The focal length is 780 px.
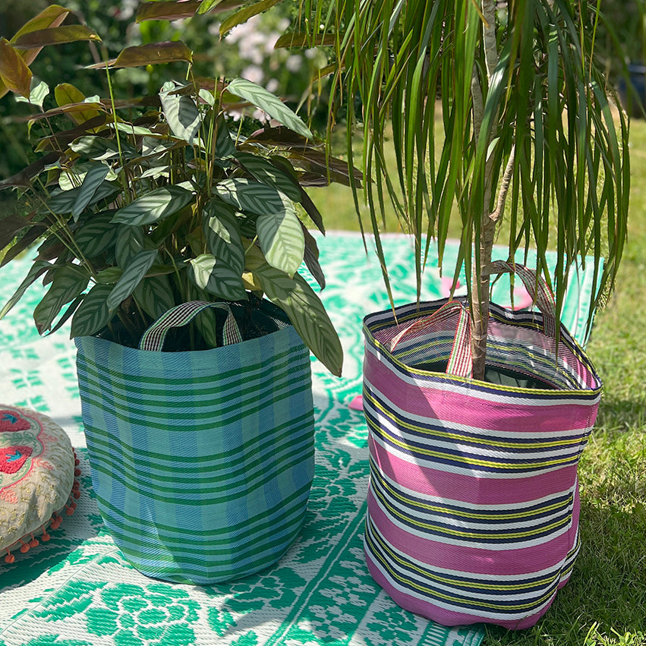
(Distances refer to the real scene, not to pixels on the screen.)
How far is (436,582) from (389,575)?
0.34 ft

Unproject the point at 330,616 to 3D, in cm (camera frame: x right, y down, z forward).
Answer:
(1, 49, 131)

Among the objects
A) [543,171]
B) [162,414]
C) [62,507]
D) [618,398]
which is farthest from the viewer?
[618,398]

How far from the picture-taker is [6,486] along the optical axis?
1.44 meters

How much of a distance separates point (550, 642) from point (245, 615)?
1.61ft

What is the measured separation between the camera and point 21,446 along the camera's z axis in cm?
154

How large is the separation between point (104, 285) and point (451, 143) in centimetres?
59

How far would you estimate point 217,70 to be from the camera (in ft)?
14.3

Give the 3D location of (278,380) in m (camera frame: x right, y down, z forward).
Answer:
(-0.08, 0.10, 1.36)

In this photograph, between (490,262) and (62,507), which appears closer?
(490,262)

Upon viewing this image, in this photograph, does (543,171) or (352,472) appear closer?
(543,171)

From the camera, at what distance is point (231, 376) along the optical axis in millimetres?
1269

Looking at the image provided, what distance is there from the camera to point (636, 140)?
429cm

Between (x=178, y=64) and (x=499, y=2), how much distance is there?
3269 millimetres

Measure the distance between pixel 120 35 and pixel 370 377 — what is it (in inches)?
141

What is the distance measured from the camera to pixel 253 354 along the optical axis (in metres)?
1.29

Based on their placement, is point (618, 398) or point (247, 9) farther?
point (618, 398)

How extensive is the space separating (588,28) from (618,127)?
2.70m

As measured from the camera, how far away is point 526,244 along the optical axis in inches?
44.9

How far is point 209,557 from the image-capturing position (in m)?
1.35

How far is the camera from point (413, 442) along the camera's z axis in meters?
1.20

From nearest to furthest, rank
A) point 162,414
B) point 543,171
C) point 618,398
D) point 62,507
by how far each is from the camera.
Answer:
point 543,171 → point 162,414 → point 62,507 → point 618,398

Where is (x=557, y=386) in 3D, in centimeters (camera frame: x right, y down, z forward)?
(40, 11, 134)
